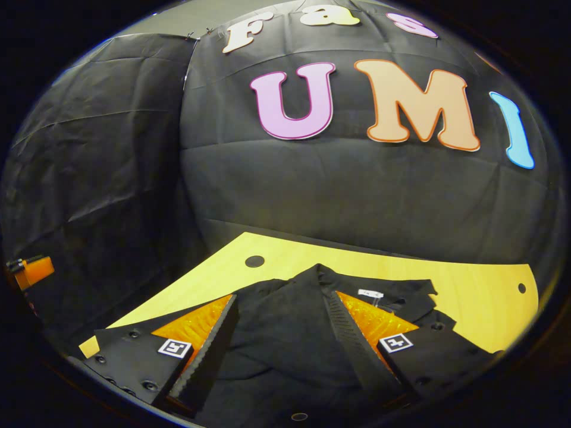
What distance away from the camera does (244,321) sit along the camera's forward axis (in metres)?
0.297

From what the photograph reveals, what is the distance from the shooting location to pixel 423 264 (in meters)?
0.409

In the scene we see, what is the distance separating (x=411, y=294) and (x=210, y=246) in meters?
0.959

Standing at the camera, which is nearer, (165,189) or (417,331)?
(417,331)

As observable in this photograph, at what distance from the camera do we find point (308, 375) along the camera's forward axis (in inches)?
7.08

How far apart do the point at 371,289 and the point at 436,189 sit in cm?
36.2

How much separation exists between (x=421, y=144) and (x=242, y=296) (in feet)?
2.023

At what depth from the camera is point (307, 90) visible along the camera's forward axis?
1.639 feet

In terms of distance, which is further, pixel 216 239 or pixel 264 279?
pixel 216 239

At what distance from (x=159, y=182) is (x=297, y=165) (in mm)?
638

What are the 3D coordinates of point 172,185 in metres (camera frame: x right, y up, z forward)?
(-0.541, 0.173, 0.832)

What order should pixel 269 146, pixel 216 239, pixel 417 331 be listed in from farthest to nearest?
pixel 216 239 → pixel 269 146 → pixel 417 331

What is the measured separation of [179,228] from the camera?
2.945ft

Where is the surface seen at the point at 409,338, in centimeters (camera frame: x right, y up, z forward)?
(6.0, -6.3, 5.9)

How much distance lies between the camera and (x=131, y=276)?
679 mm

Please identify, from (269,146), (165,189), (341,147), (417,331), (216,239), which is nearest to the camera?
(417,331)

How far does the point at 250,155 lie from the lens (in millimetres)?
669

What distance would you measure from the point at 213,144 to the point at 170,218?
457 millimetres

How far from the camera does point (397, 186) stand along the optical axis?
19.16 inches

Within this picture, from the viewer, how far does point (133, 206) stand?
2.208 ft

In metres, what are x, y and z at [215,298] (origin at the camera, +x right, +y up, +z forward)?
(-0.151, -0.204, 0.367)

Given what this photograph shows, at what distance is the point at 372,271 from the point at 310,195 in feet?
1.082

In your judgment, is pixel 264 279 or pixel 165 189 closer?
pixel 264 279
